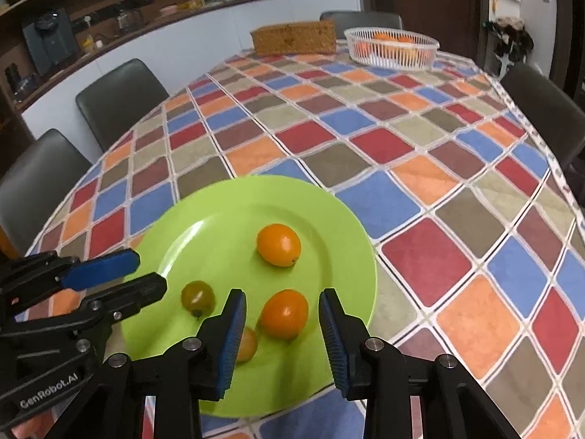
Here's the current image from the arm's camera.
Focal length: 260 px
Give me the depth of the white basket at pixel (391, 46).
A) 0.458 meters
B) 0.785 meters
A
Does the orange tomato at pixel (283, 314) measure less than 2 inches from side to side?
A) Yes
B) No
A
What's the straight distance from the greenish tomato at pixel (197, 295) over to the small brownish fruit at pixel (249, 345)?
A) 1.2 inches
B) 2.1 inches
B
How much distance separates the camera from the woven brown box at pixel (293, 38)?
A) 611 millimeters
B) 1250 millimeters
A
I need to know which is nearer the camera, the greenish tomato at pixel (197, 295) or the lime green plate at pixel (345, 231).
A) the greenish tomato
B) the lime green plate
A
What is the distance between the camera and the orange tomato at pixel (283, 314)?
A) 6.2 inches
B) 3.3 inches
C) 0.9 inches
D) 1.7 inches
A
